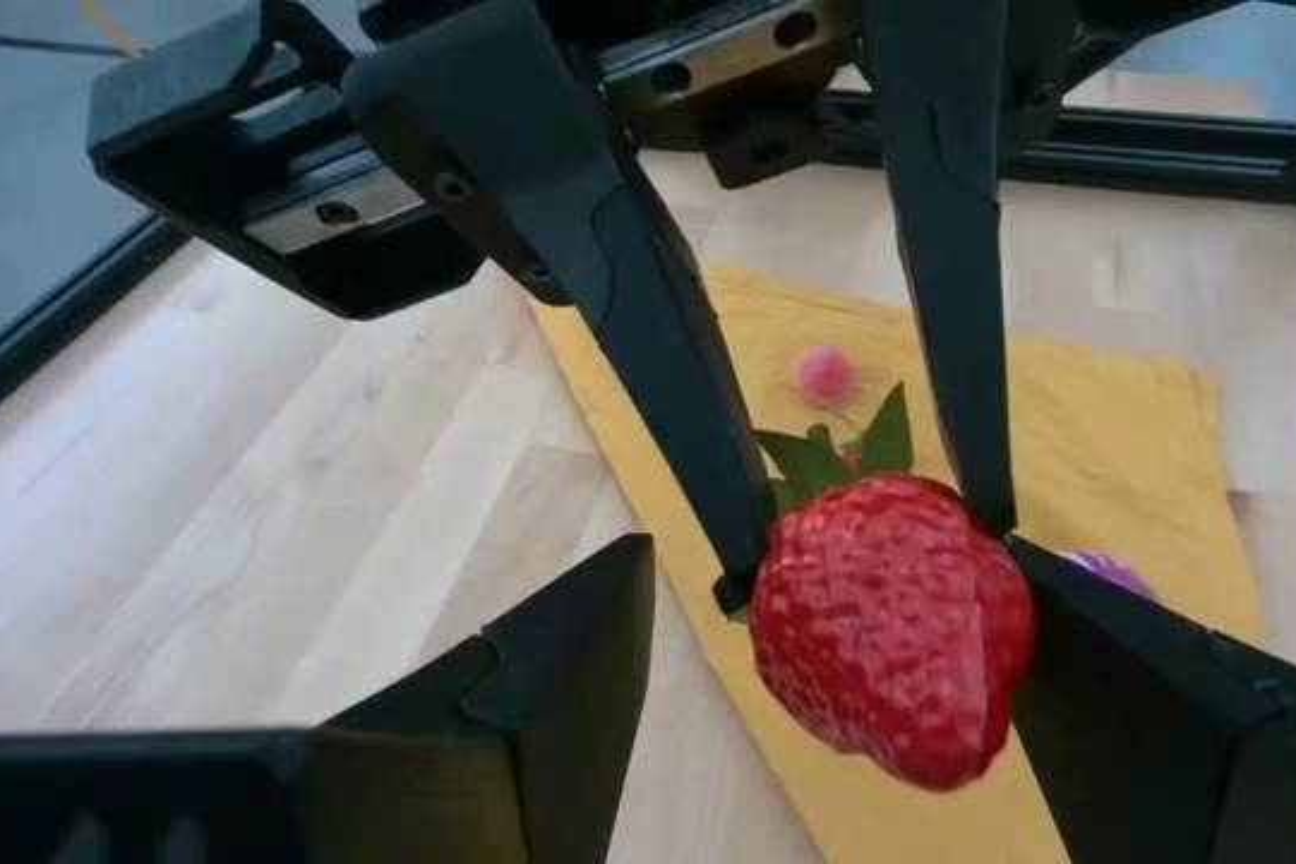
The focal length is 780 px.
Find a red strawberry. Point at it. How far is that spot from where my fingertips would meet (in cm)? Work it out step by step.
Where the fingertips would meet: at (824, 574), depth ≈ 11.0 cm
Red strawberry: at (894, 613), depth ≈ 7.8 cm
Ahead = object depth - fingertip depth = 7.8 - 11.0 = -3.2 cm
Right of the fingertips ≈ 0.4 cm
Down from the fingertips ≈ -0.2 cm
Straight-line distance = √(ahead² + right² + down²) = √((-3.2)² + 0.4² + (-0.2)²) = 3.2 cm
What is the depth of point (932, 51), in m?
0.093
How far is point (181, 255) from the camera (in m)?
0.513
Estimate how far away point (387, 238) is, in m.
0.158
